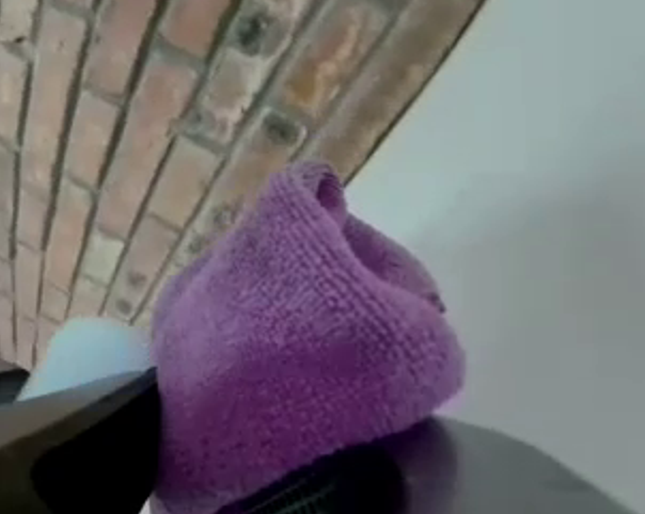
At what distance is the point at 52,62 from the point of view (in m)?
0.201

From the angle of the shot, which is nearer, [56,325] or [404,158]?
[404,158]

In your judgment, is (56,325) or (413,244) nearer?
(413,244)

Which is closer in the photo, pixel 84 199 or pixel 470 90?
pixel 470 90

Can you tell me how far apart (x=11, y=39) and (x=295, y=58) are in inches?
11.63

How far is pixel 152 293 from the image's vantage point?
429 millimetres

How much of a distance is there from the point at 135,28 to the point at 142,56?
0.027 metres

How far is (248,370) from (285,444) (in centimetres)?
2.1

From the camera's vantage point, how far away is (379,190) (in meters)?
0.300

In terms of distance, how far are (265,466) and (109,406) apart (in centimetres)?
4.4

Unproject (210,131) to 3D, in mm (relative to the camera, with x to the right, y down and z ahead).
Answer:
(-103, -123, 283)

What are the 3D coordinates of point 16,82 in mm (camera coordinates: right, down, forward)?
(-309, -187, 200)

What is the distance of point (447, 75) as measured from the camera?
10.43 inches

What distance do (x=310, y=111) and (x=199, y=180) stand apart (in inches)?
5.34

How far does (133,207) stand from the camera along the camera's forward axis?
0.329 m

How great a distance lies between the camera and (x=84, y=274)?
0.394 m

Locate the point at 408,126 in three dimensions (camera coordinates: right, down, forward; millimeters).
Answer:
(83, -113, 290)

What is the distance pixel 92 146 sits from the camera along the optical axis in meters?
0.269

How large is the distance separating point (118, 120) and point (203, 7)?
143 mm

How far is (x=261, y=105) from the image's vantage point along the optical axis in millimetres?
275

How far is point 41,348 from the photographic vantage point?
1.778 ft

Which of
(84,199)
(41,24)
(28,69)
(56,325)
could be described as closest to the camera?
(41,24)

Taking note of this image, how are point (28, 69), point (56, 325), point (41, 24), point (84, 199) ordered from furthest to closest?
1. point (56, 325)
2. point (84, 199)
3. point (28, 69)
4. point (41, 24)
